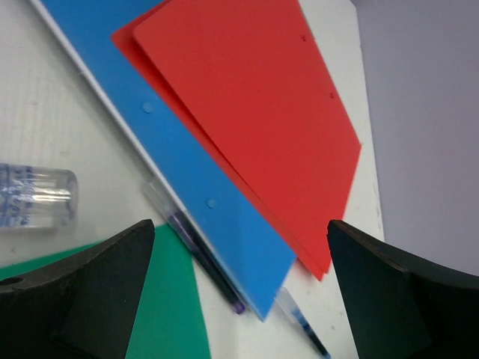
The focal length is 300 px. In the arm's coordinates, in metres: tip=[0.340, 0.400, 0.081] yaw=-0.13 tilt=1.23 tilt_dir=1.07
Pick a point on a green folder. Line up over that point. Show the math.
Green folder: pixel (168, 328)
Where the gripper would land: (158, 234)
Offset right in the picture ≈ 0.019 m
Offset up in the picture ≈ -0.066 m
Picture right, in the arm's axes = (cos(yaw), sin(yaw)) = (cos(-0.13), sin(-0.13)) = (0.992, -0.130)
Picture up, in the arm's axes = (-sin(yaw), cos(yaw)) = (0.130, 0.992)
Move = offset right × picture right + offset up × picture up = 0.019 × (0.992, -0.130) + (-0.066) × (0.130, 0.992) = (0.010, -0.068) m
Goal = tip + move = (0.340, 0.400) + (0.010, -0.068) = (0.350, 0.332) m
Distance to move = √(0.010² + (-0.068)²) = 0.069 m
Lined up before the move (within 0.02 m)? 0.069 ≥ 0.02, so no
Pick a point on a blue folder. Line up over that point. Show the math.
Blue folder: pixel (251, 252)
Where the gripper would land: (158, 234)
Offset right in the picture ≈ 0.091 m
Offset up in the picture ≈ -0.013 m
Picture right, in the arm's axes = (cos(yaw), sin(yaw)) = (cos(-0.13), sin(-0.13)) = (0.992, -0.130)
Picture up, in the arm's axes = (-sin(yaw), cos(yaw)) = (0.130, 0.992)
Move = offset right × picture right + offset up × picture up = 0.091 × (0.992, -0.130) + (-0.013) × (0.130, 0.992) = (0.089, -0.025) m
Goal = tip + move = (0.340, 0.400) + (0.089, -0.025) = (0.429, 0.375) m
Distance to move = √(0.089² + (-0.025)²) = 0.092 m
Lined up before the move (within 0.02 m)? 0.092 ≥ 0.02, so no
